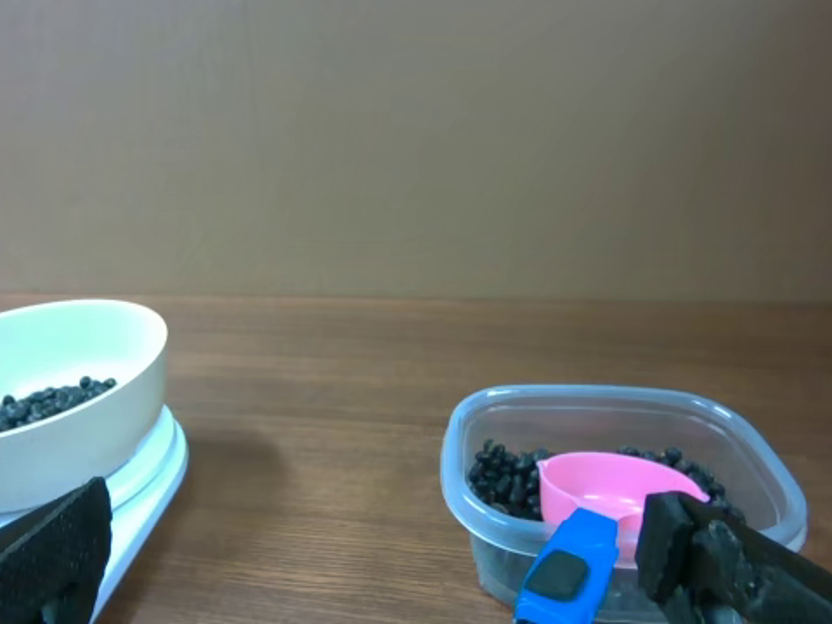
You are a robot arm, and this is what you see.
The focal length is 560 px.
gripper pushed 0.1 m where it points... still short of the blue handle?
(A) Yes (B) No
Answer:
B
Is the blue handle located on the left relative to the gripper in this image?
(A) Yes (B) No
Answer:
B
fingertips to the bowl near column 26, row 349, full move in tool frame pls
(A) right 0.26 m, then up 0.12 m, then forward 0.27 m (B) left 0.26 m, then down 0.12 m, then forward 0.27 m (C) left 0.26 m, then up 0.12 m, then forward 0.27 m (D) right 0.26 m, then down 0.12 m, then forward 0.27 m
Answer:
B
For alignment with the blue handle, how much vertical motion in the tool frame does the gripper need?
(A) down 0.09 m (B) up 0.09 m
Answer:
A
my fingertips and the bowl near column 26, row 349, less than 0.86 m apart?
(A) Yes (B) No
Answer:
A
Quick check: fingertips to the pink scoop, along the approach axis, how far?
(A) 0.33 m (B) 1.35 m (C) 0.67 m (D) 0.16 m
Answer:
D
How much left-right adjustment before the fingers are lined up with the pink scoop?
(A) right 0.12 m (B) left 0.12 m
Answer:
A
